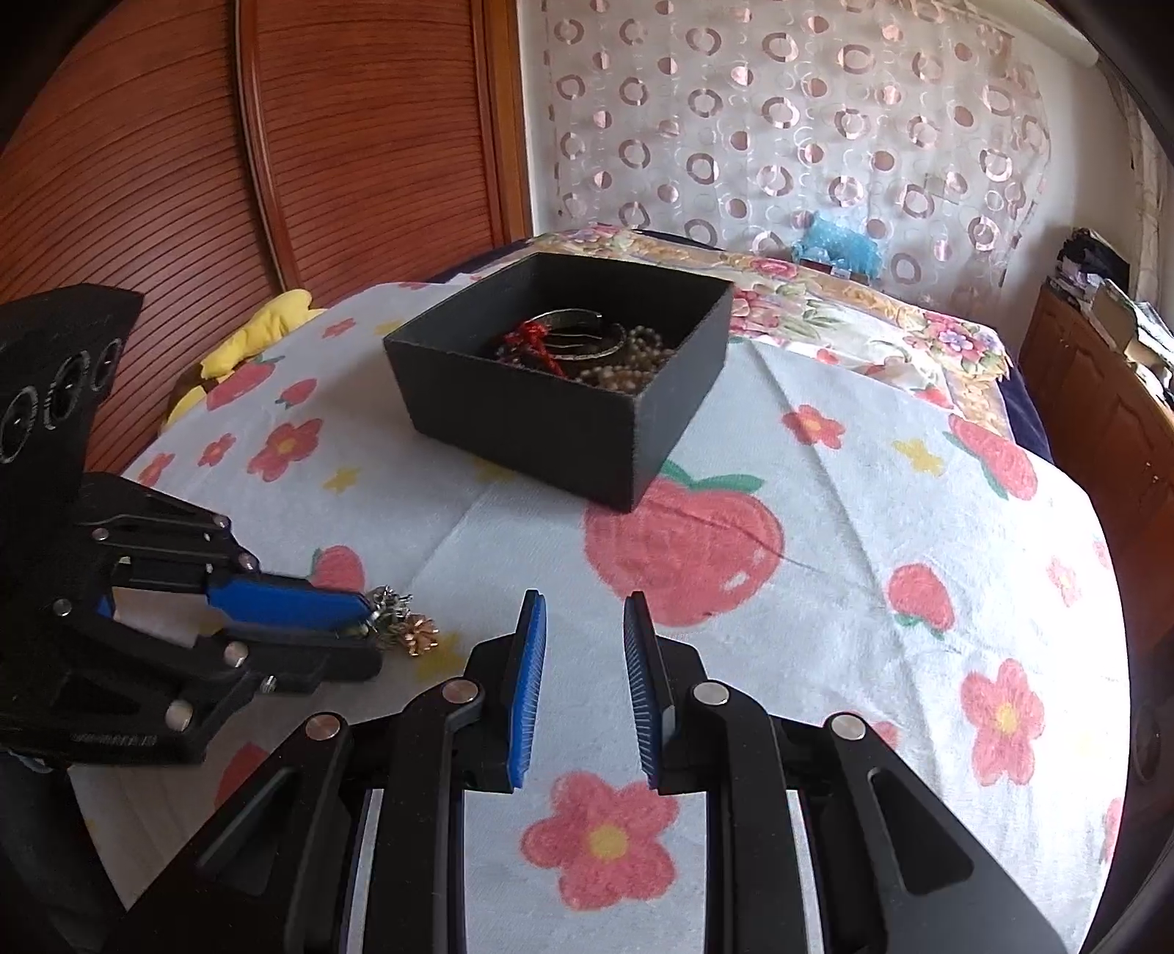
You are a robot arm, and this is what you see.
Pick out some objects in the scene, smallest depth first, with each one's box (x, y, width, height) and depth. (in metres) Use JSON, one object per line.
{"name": "black box", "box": [384, 253, 349, 259], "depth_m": 0.160}
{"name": "floral bedspread", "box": [72, 285, 1057, 669], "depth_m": 0.165}
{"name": "red string bracelet", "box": [503, 319, 63, 59], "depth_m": 0.207}
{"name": "yellow plush toy", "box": [161, 289, 165, 143], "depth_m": 0.519}
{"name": "floral bedspread", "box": [484, 225, 527, 212], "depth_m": 0.800}
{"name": "blue plastic bag", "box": [792, 213, 90, 66], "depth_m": 1.469}

